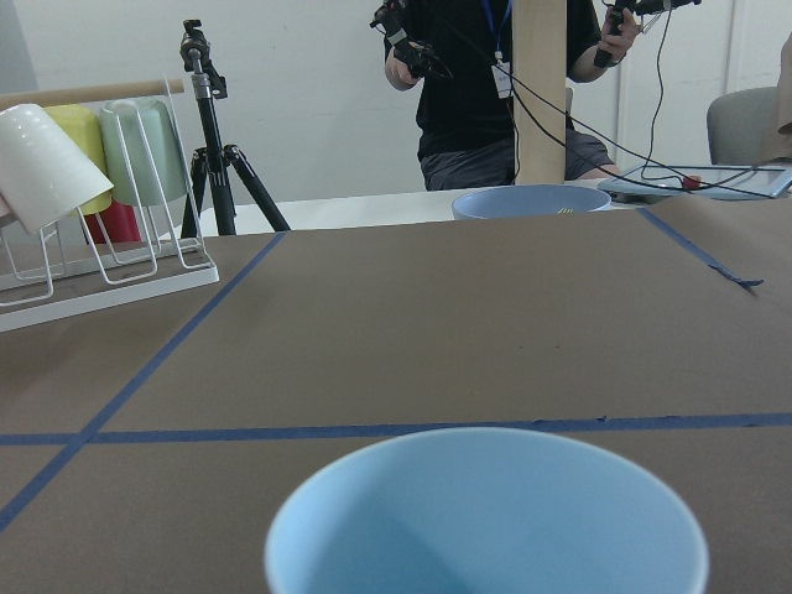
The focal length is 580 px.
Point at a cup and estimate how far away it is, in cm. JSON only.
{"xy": [51, 178], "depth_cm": 43.6}
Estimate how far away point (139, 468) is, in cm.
27.8
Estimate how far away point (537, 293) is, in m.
0.433
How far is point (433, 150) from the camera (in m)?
1.601
